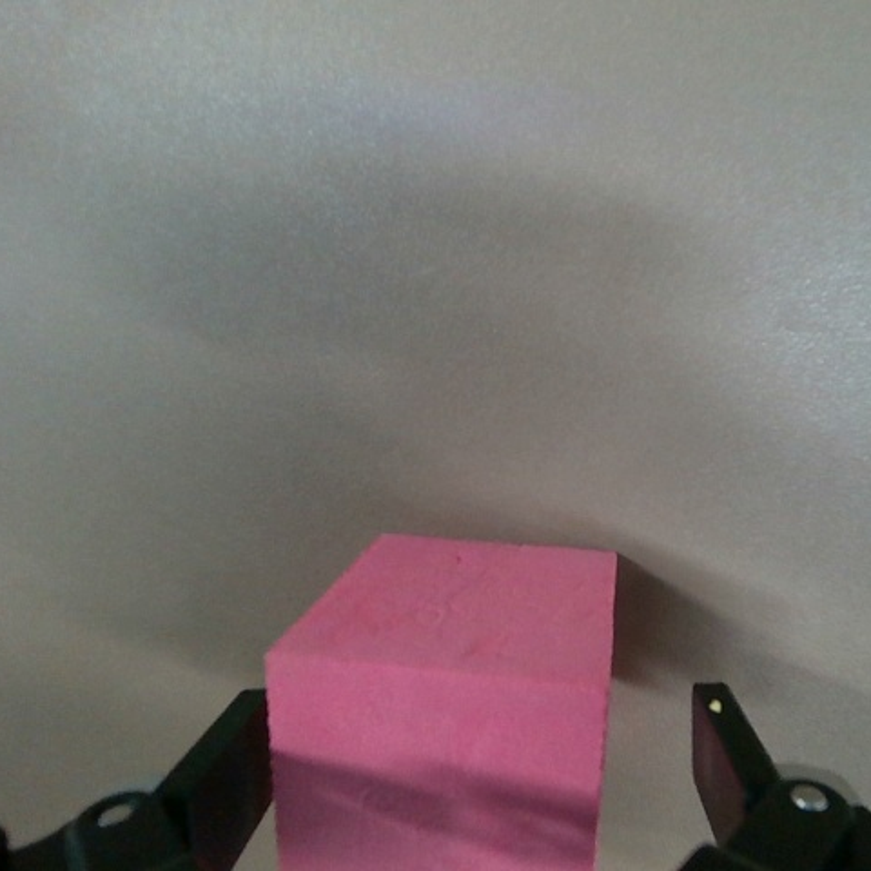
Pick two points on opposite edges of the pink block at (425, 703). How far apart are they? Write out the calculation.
Physical span ≈ 5.5 cm
Edge pixels: (269, 703), (606, 703)
Apparent span = 606 - 269 = 337 px
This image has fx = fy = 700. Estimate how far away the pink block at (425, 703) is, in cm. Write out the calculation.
Depth = focal length · physical span / apparent span = 700 · 5.5 / 337 = 11.4 cm
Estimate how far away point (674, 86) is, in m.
0.14
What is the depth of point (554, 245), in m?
0.15
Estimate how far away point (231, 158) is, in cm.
15.9
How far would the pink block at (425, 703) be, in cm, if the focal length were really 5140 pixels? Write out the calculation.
Depth = focal length · physical span / apparent span = 5140 · 5.5 / 337 = 83.9 cm
